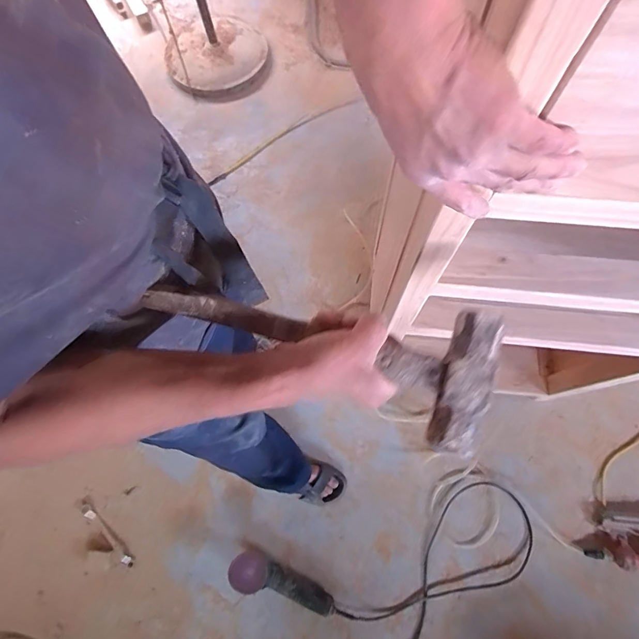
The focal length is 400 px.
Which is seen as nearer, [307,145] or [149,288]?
[149,288]

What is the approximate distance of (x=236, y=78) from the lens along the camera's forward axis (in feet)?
5.532

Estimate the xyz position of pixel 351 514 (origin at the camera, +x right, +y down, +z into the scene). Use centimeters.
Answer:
(9.3, 56.2, 116.2)

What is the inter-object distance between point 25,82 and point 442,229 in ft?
1.068

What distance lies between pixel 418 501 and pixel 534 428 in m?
0.430

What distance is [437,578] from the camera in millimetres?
1100

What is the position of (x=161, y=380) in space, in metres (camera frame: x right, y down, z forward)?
(-0.127, 0.049, 0.322)

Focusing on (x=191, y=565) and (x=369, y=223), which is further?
(x=369, y=223)

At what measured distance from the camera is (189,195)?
391mm

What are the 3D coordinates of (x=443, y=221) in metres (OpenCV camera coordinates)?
(0.116, -0.091, 0.375)

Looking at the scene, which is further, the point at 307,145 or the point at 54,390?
the point at 307,145

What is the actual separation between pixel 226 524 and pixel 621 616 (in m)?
1.066

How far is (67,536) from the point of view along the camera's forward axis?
3.637ft

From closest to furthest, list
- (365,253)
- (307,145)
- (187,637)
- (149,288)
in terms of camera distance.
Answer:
(149,288), (187,637), (365,253), (307,145)

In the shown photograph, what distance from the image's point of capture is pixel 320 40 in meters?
1.740

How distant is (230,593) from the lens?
1.097m

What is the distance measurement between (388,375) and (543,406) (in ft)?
3.700

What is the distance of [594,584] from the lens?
1.075 m

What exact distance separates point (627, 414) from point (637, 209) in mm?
1172

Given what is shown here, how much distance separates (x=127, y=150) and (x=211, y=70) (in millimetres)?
1710

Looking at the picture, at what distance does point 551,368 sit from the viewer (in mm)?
1166

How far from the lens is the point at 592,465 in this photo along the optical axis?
46.49 inches

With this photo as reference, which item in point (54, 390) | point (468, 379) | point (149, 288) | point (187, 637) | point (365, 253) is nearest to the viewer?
point (54, 390)
